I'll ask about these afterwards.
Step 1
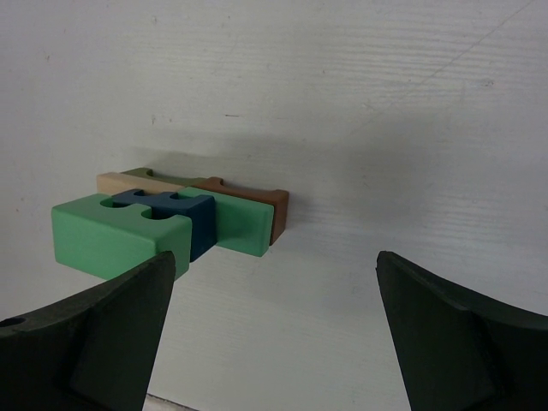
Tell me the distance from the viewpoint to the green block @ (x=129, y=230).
142 mm
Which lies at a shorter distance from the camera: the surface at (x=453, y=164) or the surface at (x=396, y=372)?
the surface at (x=453, y=164)
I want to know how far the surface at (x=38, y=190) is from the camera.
289 mm
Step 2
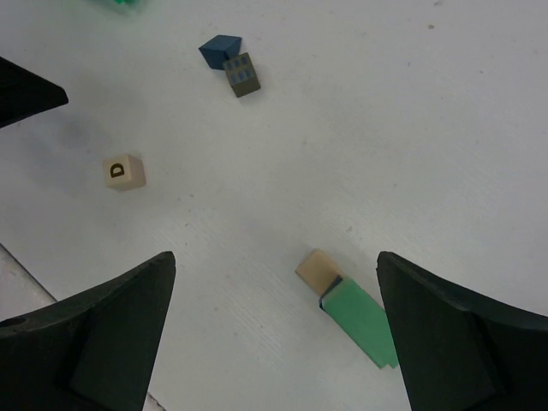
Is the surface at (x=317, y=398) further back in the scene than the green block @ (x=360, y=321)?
yes
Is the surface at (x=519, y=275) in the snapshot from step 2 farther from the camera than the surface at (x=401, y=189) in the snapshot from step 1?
yes
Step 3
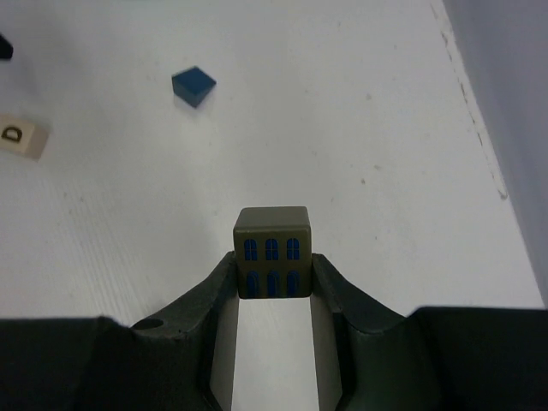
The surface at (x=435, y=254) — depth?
422 mm
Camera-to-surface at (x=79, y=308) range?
325 mm
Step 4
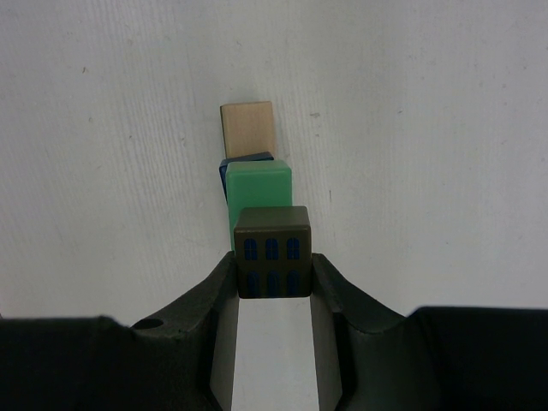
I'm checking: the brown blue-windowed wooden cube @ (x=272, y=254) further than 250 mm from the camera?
no
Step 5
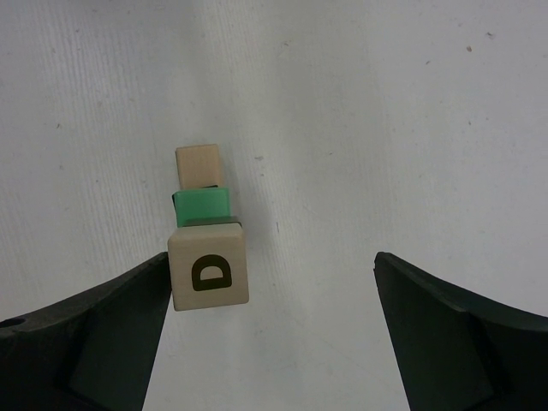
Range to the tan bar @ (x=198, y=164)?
239 mm
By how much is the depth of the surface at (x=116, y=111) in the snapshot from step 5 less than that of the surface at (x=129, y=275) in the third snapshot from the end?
73 mm
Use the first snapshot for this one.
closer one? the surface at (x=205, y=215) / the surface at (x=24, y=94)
the surface at (x=205, y=215)
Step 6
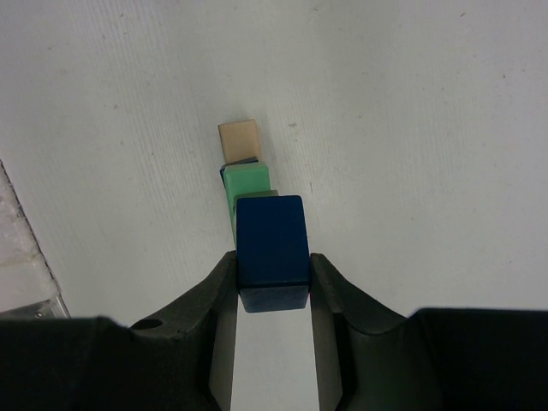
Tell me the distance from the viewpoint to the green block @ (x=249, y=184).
223 mm
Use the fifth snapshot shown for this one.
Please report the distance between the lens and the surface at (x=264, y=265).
297 mm
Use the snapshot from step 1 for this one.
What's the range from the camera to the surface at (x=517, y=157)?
175 mm
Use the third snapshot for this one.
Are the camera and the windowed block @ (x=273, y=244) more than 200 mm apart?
no
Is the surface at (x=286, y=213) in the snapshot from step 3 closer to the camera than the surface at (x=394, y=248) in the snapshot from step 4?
yes
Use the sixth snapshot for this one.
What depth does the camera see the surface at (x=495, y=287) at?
375 mm
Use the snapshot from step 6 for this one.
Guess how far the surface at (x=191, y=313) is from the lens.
81 mm
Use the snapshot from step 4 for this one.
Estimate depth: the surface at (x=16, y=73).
216 mm
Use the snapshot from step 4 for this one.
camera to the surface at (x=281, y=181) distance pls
151 mm
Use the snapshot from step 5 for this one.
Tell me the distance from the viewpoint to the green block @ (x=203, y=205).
187 mm
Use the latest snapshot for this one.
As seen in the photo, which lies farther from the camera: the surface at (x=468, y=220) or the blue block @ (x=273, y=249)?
the surface at (x=468, y=220)
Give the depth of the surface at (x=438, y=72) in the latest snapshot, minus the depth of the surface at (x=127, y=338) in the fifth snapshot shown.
210 mm
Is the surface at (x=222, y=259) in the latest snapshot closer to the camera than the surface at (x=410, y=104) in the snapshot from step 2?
yes
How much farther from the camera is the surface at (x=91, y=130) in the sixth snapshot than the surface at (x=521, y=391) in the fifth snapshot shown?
234 mm
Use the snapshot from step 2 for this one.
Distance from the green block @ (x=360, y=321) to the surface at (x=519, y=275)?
188 mm
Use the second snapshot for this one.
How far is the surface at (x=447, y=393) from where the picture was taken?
88 mm
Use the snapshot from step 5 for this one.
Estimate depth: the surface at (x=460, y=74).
315 mm
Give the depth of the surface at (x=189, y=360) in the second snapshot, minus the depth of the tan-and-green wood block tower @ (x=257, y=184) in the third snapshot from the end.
192 mm
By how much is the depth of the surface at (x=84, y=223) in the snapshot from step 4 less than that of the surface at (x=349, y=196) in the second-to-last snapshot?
59 mm
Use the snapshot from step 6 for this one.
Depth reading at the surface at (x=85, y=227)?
319 mm
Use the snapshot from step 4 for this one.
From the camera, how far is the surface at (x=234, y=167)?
154 mm
